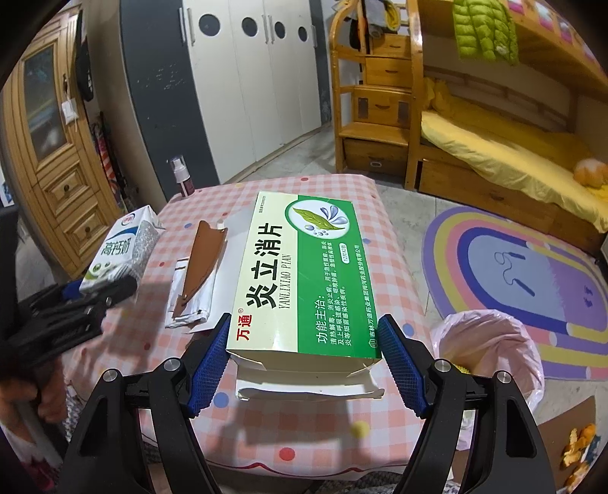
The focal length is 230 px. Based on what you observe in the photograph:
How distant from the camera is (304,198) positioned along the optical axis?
0.183 metres

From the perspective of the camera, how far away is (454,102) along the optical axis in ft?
4.689

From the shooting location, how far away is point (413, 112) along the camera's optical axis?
3.026 ft

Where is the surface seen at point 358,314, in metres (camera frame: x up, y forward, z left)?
(-0.029, 0.116, -0.026)

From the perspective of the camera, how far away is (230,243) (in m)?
0.298

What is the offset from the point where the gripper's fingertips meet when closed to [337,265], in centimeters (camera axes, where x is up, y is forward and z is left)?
(3.2, 0.8, -1.7)

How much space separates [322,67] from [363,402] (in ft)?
9.002

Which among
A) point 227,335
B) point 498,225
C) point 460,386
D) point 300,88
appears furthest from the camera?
point 300,88

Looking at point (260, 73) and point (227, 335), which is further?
point (260, 73)

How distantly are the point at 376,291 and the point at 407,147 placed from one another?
115.0 centimetres

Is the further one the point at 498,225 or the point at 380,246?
the point at 498,225

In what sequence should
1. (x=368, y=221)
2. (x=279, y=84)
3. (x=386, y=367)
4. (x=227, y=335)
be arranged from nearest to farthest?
(x=227, y=335), (x=386, y=367), (x=368, y=221), (x=279, y=84)

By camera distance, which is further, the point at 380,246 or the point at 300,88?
the point at 300,88

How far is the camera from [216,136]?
118.2cm

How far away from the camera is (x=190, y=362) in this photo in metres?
0.073

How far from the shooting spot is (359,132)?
1.230 meters

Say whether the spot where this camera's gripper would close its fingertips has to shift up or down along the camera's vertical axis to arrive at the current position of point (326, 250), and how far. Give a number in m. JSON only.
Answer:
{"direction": "up", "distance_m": 0.041}

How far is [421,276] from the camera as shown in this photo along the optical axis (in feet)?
2.536

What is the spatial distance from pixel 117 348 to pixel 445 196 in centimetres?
143.3

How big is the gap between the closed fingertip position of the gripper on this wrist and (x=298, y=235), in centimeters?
5.5

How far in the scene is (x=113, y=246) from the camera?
183mm

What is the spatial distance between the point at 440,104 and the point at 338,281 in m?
2.040

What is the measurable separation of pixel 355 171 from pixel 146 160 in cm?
123.5

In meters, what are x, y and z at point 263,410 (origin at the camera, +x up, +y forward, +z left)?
(-0.124, 0.159, 0.036)

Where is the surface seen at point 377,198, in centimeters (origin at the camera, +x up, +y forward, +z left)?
(11.1, 41.1, -13.1)

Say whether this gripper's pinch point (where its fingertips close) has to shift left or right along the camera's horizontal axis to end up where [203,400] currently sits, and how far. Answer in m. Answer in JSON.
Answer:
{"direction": "left", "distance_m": 0.038}

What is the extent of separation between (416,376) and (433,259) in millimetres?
884
